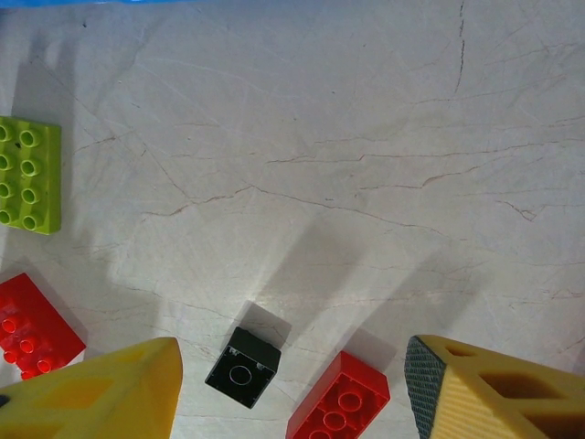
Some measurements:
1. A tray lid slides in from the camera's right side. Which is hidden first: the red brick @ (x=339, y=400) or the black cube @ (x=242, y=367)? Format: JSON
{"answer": "the red brick"}
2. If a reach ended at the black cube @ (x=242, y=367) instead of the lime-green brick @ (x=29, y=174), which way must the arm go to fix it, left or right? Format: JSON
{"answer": "left"}
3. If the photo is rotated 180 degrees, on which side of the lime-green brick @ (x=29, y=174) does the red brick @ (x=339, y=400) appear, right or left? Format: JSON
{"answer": "left"}
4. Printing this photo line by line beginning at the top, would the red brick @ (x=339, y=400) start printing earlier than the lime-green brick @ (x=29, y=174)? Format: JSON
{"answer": "no"}
